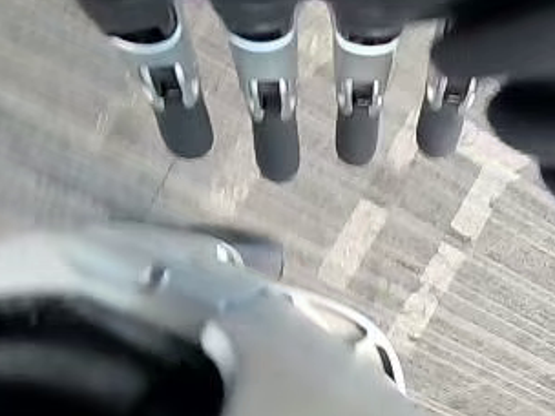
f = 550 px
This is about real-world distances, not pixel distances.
Q: The point at (243,354) and the point at (521,196): distance?
A: 626 mm
Q: The point at (384,207) and the point at (490,307): distance?
A: 205 mm
Q: The point at (327,270) and the point at (114,73): distance?
A: 338 mm
Q: Which is farther away in this picture, the point at (521,196) or the point at (243,354)?
A: The point at (521,196)
Q: how far away is the point at (462,272) from the camera in this shot
A: 701 mm
Q: How far does the camera sit from the point at (114,73)?
A: 687 mm
Q: I want to know how far the point at (327,270) is from the camera.
A: 694 mm
Q: How far off is the point at (384,207) from whoever took this picture?
A: 688 mm
